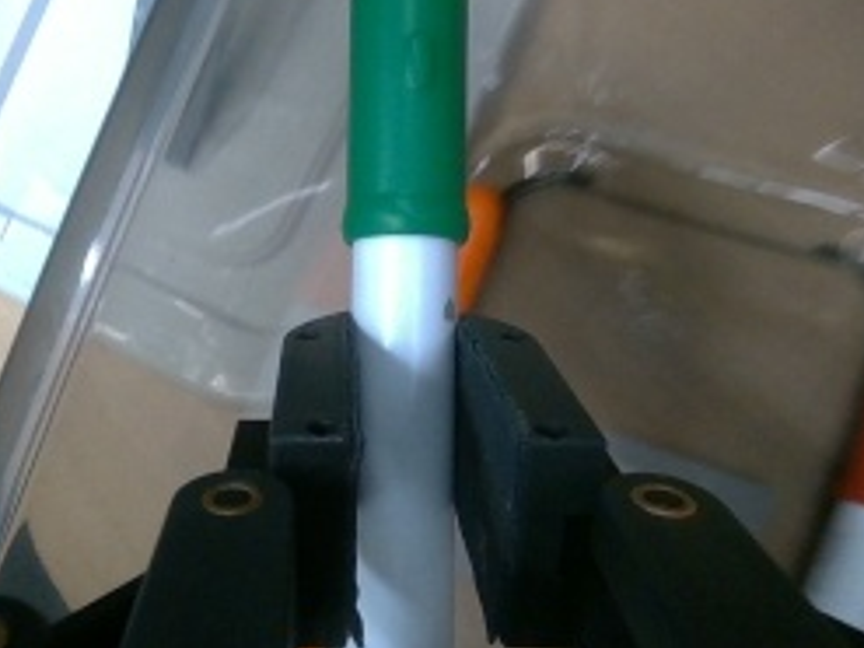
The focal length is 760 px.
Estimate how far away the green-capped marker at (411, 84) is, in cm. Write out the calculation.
Real span ≈ 1.5 cm
Edge pixels: (351, 84), (463, 84)
Apparent span = 463 − 351 = 112 px
Distance from the camera = focal length × real span / apparent span = 760 × 1.5 / 112 = 10.2 cm
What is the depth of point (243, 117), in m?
0.231
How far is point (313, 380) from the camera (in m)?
0.088
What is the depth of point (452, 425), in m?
0.099
